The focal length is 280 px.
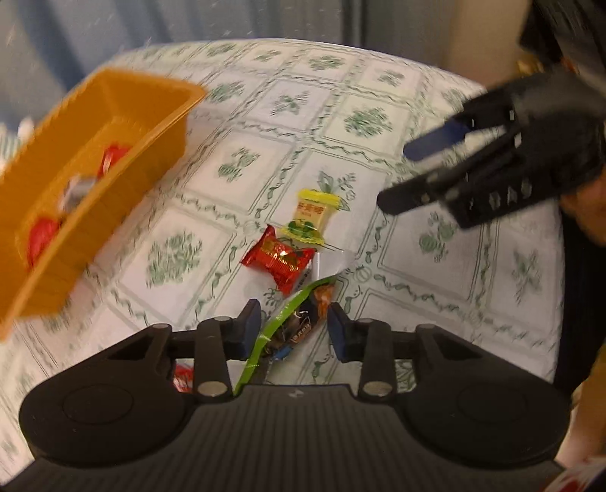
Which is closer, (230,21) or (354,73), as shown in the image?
(354,73)

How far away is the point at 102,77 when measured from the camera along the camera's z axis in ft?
0.802

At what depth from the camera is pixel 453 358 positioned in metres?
0.073

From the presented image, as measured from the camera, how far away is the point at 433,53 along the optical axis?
0.894 meters

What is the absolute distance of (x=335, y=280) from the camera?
17.6 cm

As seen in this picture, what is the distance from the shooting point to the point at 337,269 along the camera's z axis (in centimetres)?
17.5

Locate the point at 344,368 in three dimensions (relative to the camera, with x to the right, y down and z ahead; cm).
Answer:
(2.9, 7.7, 15.4)

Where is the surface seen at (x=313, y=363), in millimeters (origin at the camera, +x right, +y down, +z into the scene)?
(11, 73, 157)

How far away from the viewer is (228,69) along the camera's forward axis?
31.9 cm

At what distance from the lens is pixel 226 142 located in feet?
0.819

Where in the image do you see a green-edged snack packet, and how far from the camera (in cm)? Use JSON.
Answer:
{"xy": [291, 329], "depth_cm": 15.1}

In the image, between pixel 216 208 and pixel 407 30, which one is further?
pixel 407 30

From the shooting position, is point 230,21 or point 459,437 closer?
point 459,437

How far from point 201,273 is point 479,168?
181 mm

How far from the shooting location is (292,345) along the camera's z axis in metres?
0.151

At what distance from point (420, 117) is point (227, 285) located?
240mm

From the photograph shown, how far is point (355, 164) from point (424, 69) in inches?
8.43

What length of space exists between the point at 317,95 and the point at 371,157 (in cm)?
10.6
